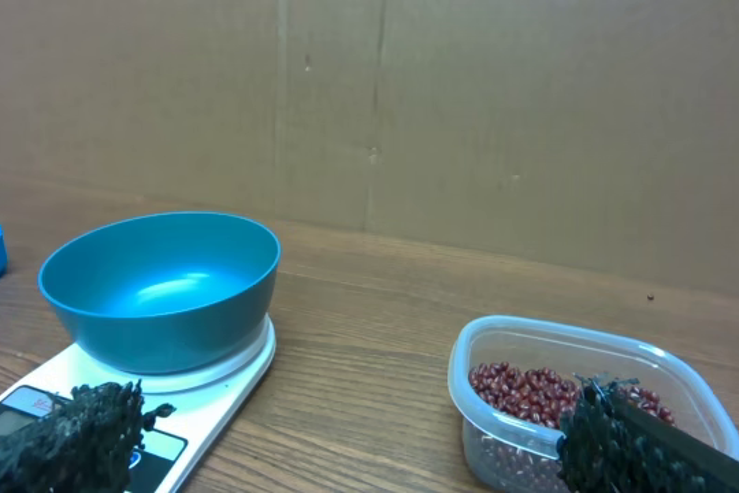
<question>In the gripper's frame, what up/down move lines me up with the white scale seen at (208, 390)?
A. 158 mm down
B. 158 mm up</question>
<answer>A. 158 mm down</answer>
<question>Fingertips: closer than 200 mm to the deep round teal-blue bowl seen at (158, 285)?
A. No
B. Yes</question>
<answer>A. No</answer>
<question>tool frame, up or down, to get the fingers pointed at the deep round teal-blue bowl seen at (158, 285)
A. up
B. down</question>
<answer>B. down</answer>
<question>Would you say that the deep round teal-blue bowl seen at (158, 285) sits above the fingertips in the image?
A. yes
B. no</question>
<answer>A. yes</answer>
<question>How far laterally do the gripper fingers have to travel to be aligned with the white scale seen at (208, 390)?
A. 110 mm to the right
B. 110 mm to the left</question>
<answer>B. 110 mm to the left</answer>
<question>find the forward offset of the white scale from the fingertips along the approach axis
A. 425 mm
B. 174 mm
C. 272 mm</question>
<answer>B. 174 mm</answer>
